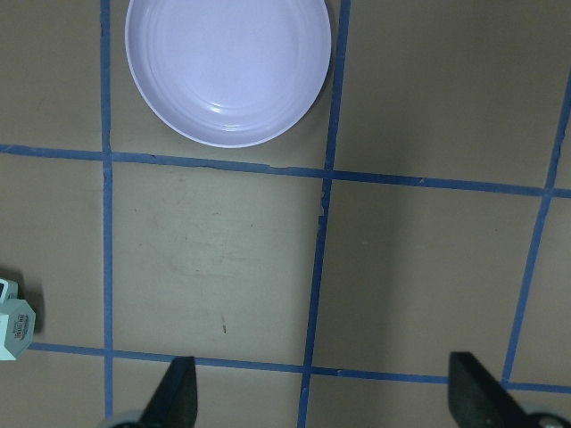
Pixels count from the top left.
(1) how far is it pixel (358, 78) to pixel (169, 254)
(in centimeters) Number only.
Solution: 28.4
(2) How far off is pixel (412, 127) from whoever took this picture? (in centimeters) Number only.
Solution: 44.0
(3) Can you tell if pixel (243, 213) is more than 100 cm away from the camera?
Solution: No
